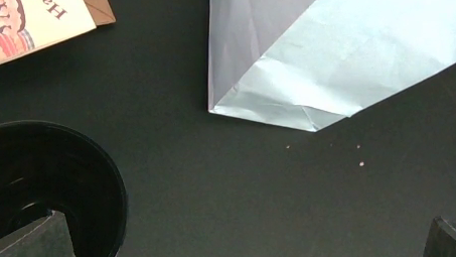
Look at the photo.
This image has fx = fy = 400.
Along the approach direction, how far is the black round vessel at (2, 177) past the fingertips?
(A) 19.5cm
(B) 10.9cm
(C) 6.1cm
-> B
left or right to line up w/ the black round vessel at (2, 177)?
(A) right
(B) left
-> B
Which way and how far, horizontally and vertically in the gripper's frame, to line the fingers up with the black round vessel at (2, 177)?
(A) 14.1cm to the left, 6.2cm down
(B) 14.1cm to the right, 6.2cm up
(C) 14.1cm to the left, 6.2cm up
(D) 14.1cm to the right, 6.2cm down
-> A
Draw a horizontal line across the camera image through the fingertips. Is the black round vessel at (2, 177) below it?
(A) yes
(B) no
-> B
